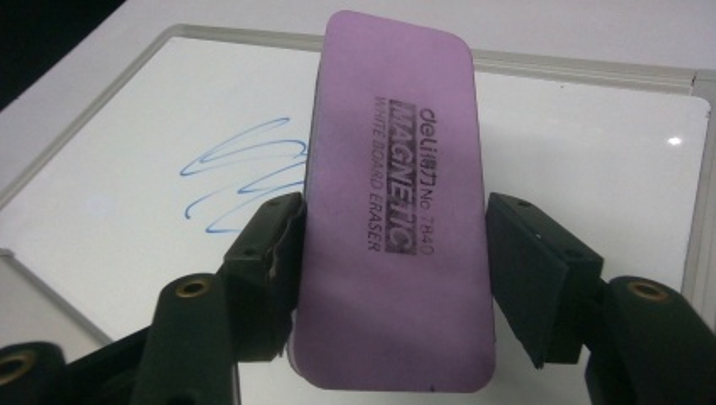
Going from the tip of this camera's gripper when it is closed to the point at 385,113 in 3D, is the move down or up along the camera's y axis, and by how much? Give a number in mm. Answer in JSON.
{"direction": "up", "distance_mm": 31}

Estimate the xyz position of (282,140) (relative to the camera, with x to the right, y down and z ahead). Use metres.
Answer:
(-0.049, -0.040, 0.242)

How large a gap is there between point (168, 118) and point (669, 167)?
0.33 metres

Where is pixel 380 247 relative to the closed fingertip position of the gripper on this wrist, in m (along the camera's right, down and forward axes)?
(-0.003, 0.004, -0.024)

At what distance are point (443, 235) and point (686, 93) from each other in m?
0.18

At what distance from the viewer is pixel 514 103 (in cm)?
20.6

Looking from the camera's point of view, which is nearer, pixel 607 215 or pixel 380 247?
pixel 380 247

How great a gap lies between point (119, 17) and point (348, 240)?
0.53m

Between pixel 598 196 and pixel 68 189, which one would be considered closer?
pixel 598 196

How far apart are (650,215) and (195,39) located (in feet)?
1.23

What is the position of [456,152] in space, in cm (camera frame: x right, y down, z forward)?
(2.7, -1.3, 10.0)

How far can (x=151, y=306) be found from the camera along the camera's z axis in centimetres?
20.4

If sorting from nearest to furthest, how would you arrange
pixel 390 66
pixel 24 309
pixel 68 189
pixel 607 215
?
1. pixel 390 66
2. pixel 607 215
3. pixel 24 309
4. pixel 68 189

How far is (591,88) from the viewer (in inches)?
7.76

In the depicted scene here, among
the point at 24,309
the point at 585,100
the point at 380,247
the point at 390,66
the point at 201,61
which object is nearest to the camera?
the point at 380,247

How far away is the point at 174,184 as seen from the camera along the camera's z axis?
0.25 m

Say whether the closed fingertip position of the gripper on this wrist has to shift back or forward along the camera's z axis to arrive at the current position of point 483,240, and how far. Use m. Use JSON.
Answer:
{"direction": "back", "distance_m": 0.019}

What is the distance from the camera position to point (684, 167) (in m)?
0.16

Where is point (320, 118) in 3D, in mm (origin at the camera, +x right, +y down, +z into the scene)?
(-10, -22, 98)

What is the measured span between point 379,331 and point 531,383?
9.1cm

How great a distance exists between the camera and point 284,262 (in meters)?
0.08

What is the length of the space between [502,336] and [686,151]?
12.2 cm

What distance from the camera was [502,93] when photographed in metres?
0.21

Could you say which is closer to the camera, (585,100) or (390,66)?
(390,66)

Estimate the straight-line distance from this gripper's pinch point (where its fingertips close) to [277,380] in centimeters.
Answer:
10.1

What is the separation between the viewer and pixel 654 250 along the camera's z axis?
14.9cm

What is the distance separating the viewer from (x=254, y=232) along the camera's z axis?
0.08 metres
